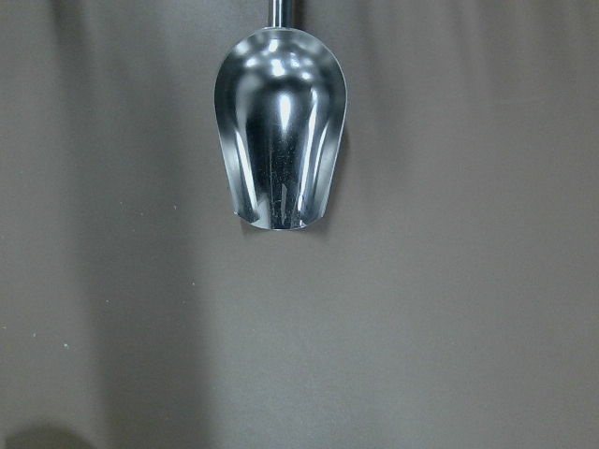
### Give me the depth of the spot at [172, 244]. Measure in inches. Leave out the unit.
13.7

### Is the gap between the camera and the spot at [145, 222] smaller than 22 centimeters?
no

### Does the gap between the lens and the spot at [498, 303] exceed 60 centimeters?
no

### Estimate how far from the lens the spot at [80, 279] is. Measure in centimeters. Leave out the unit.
34.7

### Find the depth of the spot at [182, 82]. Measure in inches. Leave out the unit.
13.7

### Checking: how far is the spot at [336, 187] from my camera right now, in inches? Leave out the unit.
13.9

